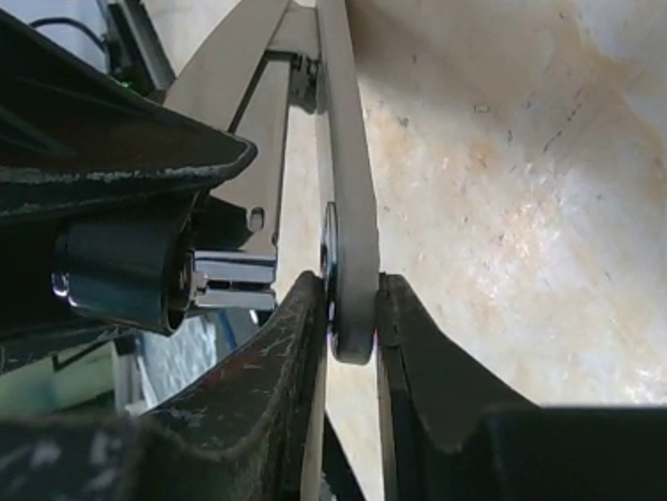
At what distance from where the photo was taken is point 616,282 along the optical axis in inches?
6.34

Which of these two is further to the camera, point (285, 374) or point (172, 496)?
point (285, 374)

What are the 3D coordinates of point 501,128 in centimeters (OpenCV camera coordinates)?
(4.6, -3.3, 18.4)

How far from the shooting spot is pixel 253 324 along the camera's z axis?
17.48 inches

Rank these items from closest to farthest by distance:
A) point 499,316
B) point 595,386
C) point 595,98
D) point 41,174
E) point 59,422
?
point 59,422 → point 41,174 → point 595,98 → point 595,386 → point 499,316

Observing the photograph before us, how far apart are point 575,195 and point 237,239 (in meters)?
0.082

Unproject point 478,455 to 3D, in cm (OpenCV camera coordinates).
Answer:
(0.8, 1.2, 4.1)

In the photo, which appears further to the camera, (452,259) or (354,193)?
(452,259)

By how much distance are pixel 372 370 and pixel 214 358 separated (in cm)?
26.0

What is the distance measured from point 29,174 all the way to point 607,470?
0.398 feet

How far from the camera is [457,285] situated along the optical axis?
224 mm

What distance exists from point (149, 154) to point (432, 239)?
11.5 cm

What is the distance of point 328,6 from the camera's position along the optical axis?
22.8cm

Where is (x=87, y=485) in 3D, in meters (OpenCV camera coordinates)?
(-0.011, 0.011, 0.033)

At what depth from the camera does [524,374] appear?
20.3 cm

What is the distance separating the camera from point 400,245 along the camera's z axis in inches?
9.92

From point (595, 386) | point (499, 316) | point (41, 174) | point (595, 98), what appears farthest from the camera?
point (499, 316)

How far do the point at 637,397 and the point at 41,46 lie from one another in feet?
0.525

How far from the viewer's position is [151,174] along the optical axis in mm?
137

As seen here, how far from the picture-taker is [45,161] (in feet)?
0.439

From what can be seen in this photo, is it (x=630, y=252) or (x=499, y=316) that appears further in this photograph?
(x=499, y=316)

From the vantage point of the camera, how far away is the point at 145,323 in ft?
0.470

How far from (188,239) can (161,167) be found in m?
0.016
